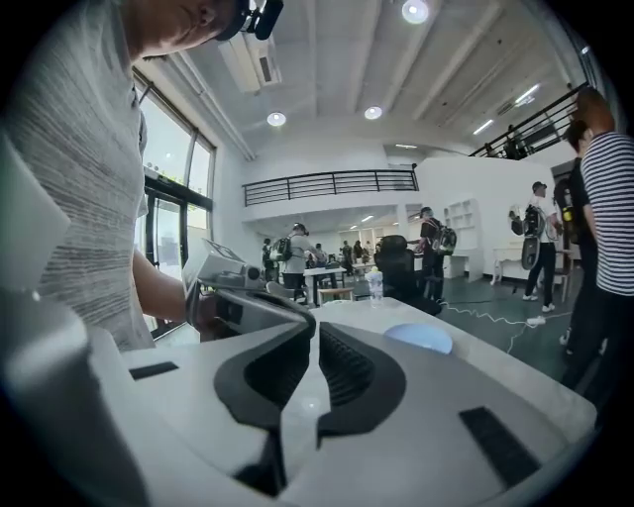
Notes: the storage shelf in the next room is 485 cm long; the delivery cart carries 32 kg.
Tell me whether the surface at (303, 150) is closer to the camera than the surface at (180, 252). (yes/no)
no

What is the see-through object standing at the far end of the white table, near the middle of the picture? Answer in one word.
Bottle

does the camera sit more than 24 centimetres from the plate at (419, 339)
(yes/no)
yes

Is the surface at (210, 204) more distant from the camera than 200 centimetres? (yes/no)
yes

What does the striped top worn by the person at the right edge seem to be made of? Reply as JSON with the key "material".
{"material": "fabric"}

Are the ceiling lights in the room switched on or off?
The ceiling lights are switched on.

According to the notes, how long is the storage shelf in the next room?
485 cm long

